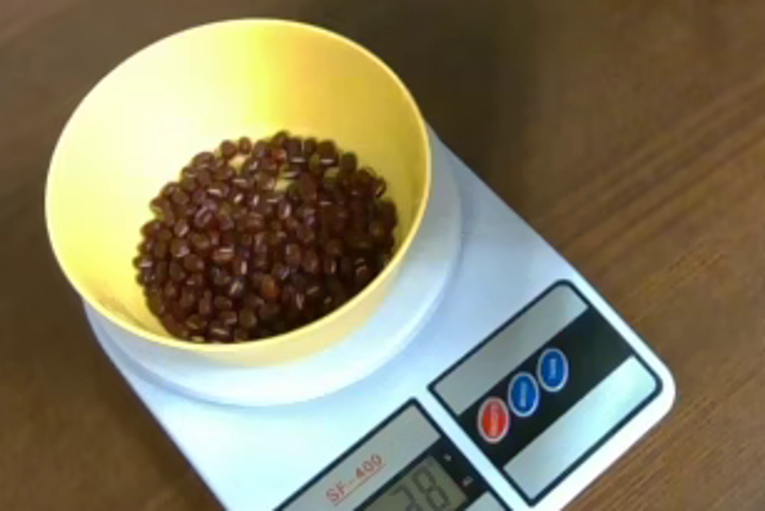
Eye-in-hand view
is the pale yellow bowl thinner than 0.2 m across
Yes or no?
yes
